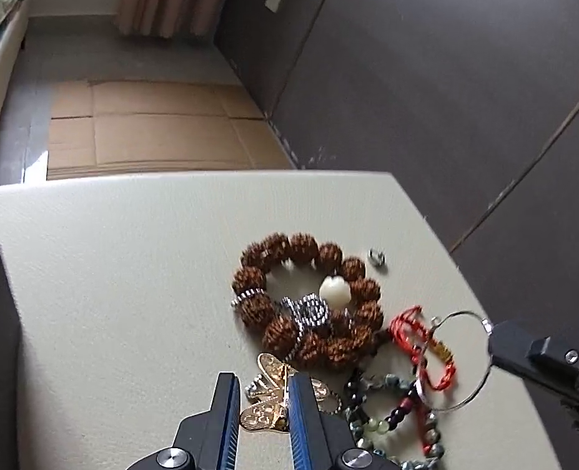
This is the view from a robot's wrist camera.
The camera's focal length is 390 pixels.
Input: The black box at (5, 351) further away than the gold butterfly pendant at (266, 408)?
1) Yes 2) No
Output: 2)
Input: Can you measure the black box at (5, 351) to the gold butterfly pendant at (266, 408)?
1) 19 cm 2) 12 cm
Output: 2)
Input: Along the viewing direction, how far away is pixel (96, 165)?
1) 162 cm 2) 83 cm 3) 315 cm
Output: 2)
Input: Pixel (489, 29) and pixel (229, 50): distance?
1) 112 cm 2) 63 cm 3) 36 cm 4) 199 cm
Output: 1)
